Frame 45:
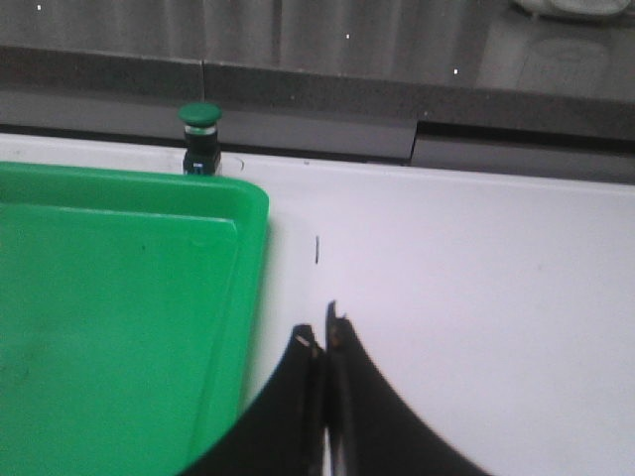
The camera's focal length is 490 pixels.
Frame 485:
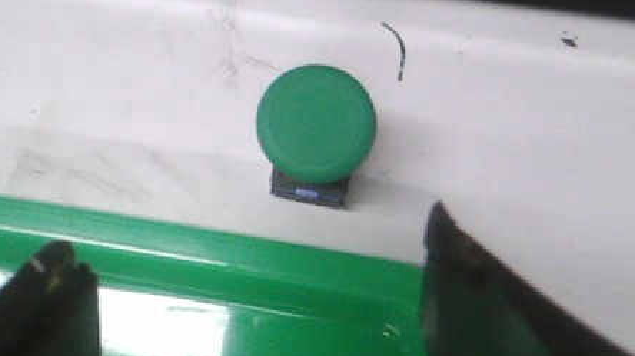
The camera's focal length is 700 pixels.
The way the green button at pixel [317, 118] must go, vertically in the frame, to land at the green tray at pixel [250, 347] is down.
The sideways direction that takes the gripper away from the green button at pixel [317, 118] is left.
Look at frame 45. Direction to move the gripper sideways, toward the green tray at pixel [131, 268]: left.
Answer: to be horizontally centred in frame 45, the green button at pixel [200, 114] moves right.
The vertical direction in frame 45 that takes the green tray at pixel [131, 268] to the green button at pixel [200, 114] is up.
